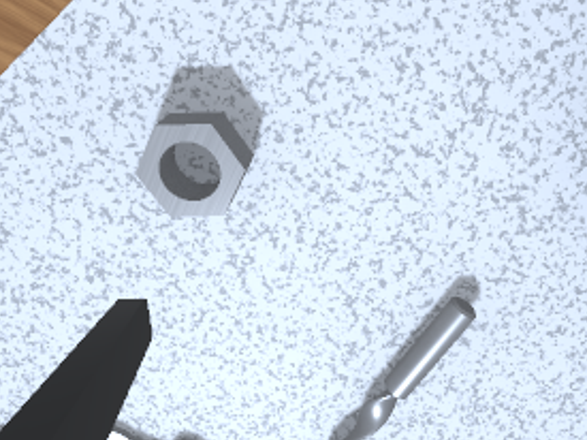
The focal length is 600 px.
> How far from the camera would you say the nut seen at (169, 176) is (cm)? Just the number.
17.1
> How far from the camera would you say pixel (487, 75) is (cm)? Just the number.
15.6
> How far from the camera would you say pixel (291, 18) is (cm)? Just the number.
15.7
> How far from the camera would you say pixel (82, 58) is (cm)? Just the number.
16.9
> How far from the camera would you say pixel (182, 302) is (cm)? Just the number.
19.6
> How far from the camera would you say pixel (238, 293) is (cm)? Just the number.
19.2
